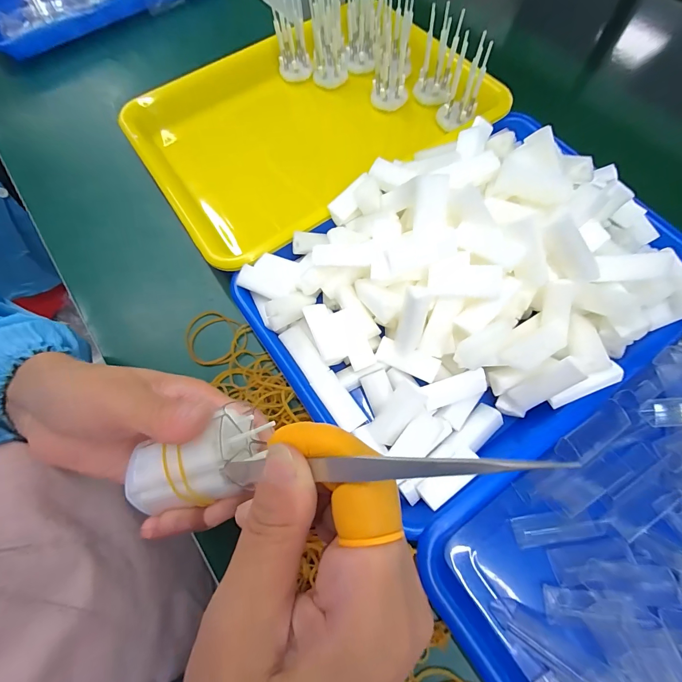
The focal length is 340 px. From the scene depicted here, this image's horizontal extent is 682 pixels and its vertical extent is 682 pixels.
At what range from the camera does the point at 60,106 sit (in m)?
0.48

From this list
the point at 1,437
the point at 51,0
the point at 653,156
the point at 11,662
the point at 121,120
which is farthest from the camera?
the point at 653,156

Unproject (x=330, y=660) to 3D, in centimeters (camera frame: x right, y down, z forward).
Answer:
(-0.3, 8.2, 8.9)

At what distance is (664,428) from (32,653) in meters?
0.37

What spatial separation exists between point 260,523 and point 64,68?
2.112ft

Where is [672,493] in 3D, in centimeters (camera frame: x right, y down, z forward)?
(22.0, 10.1, 22.8)

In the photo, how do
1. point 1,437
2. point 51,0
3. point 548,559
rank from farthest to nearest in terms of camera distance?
point 51,0 → point 548,559 → point 1,437

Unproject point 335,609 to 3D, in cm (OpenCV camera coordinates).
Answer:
(-0.1, 7.2, 9.3)

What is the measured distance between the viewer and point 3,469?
0.18 m

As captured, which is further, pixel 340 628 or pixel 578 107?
pixel 578 107

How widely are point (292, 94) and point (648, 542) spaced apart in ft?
1.73

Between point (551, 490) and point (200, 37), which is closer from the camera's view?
point (551, 490)

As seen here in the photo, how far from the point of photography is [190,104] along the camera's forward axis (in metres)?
0.38

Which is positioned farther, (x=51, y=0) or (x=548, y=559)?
(x=51, y=0)

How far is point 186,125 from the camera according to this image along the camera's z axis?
0.40 metres

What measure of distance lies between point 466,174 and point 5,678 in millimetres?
353

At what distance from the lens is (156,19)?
491 mm

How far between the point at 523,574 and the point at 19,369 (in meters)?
0.34

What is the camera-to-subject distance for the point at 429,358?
243 millimetres

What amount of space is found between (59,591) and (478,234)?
310mm

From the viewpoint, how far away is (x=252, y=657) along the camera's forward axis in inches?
3.68

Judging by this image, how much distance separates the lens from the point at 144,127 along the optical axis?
1.233 ft

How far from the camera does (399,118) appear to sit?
399mm
